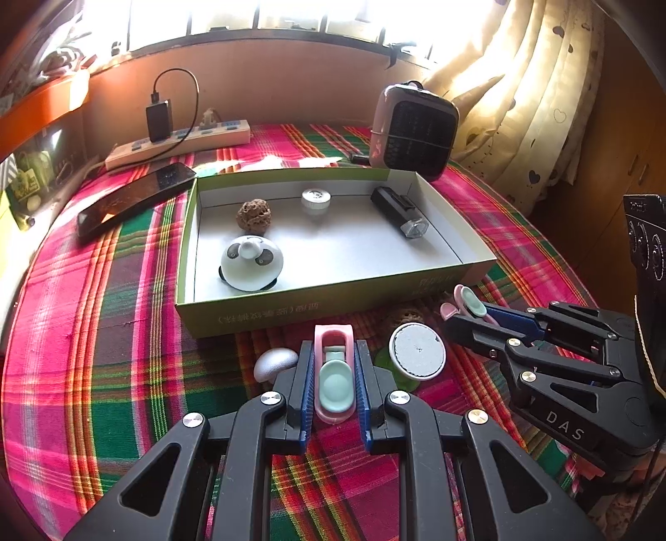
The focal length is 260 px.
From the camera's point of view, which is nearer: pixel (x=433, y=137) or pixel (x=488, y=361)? pixel (x=488, y=361)
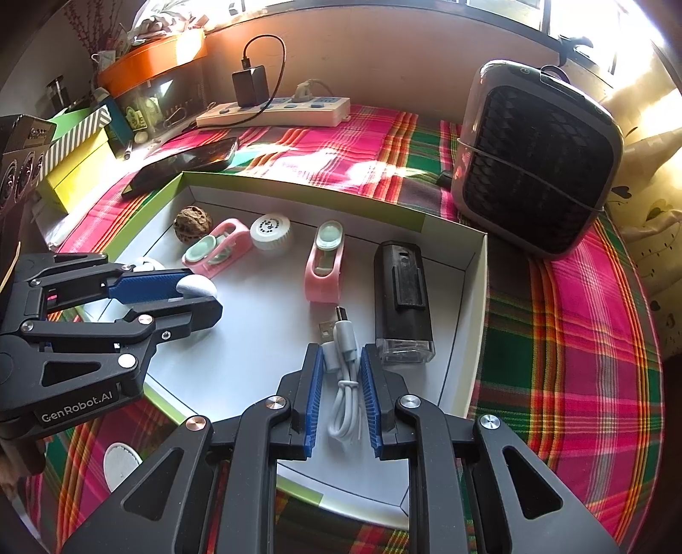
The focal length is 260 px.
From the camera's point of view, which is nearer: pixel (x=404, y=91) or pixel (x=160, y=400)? pixel (x=160, y=400)
